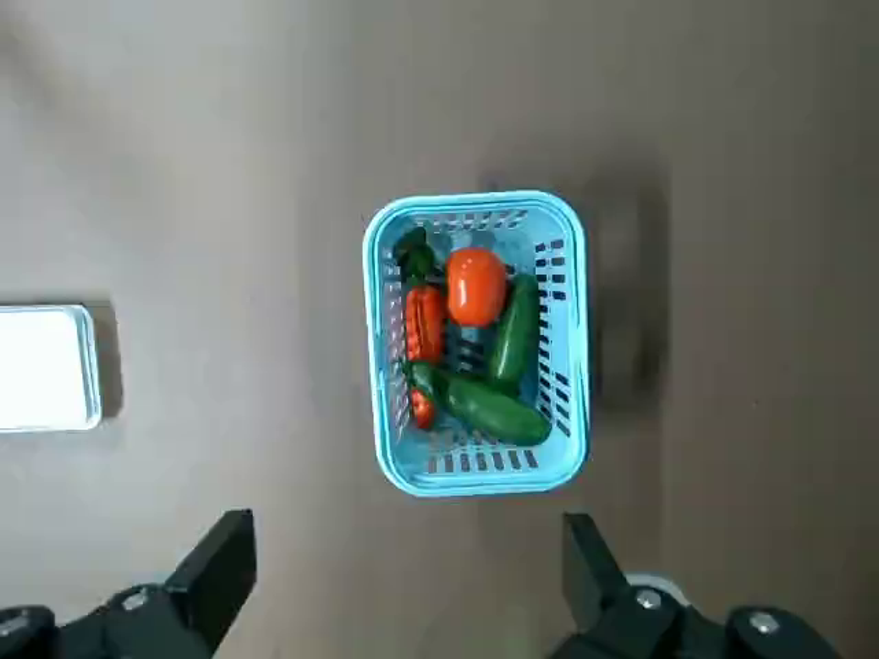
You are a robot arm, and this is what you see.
### Could you work out the full three-part move from my fingertips to the tomato?
Right: 4.4 centimetres, up: 5.7 centimetres, forward: 40.2 centimetres

### L/R offset to the light-blue shopping basket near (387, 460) from the tips?
Left: 4.1 centimetres

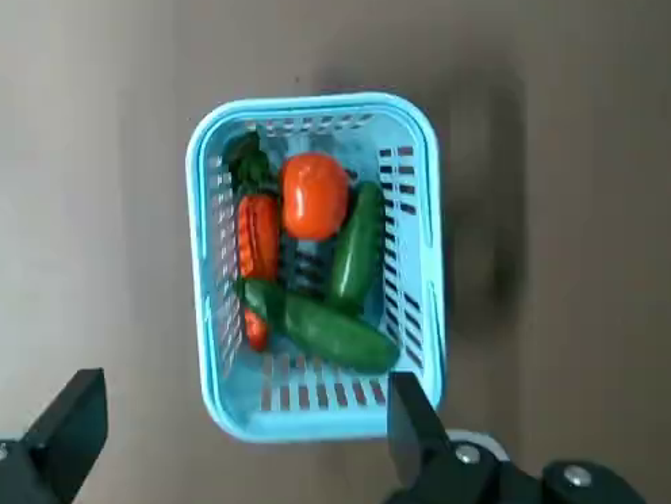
### Could you work out the full three-part move from my fingertips to the light-blue shopping basket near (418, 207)?
Right: 12.3 centimetres, up: 1.2 centimetres, forward: 28.1 centimetres

### L/R offset to the tomato from the tips?
Right: 3.8 centimetres

